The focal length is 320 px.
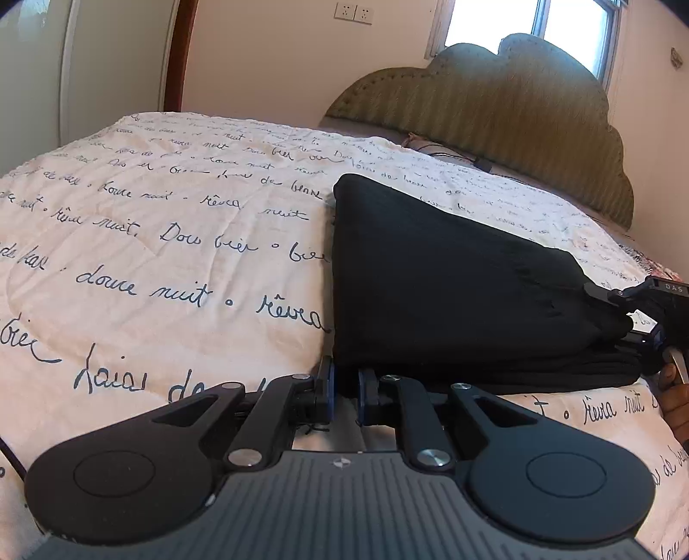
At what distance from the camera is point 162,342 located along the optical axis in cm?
14.7

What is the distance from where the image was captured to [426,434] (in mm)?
71

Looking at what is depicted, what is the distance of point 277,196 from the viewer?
32.7 centimetres

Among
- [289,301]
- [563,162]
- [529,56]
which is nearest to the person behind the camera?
[289,301]

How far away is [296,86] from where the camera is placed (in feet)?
4.261

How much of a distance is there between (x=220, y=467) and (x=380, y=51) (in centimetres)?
162.2

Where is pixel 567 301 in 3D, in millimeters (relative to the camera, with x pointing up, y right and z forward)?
(-11, 199, 235)

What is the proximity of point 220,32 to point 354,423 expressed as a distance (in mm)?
1725

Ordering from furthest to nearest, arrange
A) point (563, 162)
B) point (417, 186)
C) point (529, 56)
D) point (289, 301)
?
1. point (563, 162)
2. point (529, 56)
3. point (417, 186)
4. point (289, 301)

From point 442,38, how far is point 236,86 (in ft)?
3.346

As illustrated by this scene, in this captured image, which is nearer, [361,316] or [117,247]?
[361,316]

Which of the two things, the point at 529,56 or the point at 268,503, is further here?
the point at 529,56

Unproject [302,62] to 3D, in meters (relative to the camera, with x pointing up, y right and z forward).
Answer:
(1.058, -0.182, 1.230)

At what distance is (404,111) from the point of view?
133.1 cm

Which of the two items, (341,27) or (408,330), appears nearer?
(408,330)

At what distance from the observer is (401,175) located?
50.1 cm

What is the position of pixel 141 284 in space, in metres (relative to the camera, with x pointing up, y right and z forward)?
(0.003, -0.126, 0.176)

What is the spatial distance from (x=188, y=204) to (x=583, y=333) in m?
0.356

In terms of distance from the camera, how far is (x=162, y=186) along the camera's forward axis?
0.295 meters

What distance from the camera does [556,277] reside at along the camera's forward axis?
0.266 metres

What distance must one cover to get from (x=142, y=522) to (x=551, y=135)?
1.952m

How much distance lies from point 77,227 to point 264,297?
0.617 feet

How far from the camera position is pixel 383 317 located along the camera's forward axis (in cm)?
16.6
